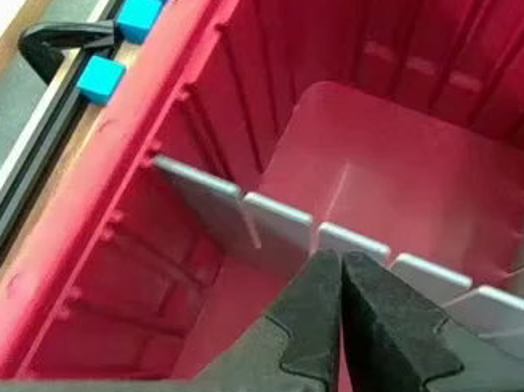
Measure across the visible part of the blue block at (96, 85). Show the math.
True size ≈ 3.6 cm
Endpoints: (89, 100), (109, 60)
Size in the image = √((109 - 89)² + (100 - 60)²) = 45 px
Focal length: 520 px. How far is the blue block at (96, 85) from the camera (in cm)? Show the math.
Depth = focal length × true size / size in the image = 520 × 3.6 / 45 = 41.6 cm
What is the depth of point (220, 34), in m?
0.230
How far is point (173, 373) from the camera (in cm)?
32.7
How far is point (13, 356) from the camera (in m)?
0.177
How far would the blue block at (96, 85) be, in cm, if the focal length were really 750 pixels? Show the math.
Depth = focal length × true size / size in the image = 750 × 3.6 / 45 = 60.0 cm
